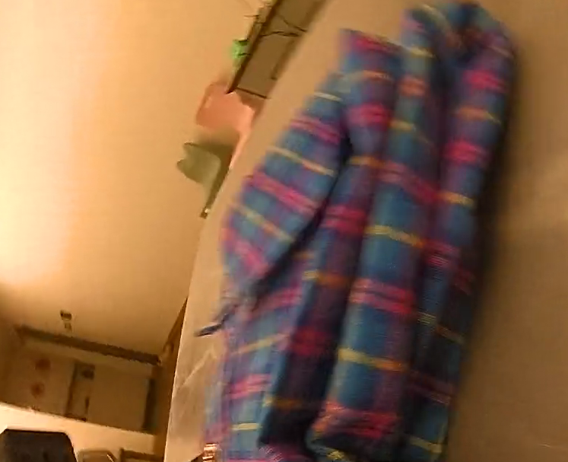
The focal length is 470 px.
Farther one, the spot at (x=293, y=173) or the cloth at (x=388, y=219)?
The spot at (x=293, y=173)
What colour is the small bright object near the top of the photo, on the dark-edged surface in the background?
It is bright green.
Say the depth of the spot at (x=487, y=184). No need to be exact.
0.14 m
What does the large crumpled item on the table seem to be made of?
Soft woven fabric
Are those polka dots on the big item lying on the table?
No, it has a plaid pattern of crossing stripes rather than polka dots.
